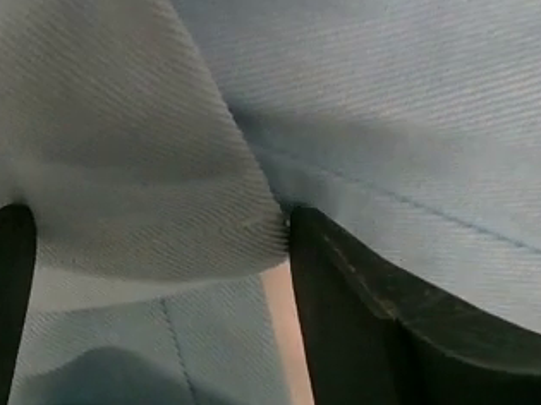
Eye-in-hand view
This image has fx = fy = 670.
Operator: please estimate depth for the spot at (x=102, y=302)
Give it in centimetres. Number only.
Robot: 15.5
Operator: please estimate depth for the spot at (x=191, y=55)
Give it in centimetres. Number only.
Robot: 12.5
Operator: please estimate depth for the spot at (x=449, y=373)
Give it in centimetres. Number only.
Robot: 6.7
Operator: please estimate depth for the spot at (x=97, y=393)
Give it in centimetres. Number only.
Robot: 17.6
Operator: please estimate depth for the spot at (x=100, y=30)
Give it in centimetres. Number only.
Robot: 12.2
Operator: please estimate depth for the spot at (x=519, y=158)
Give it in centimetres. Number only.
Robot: 14.9
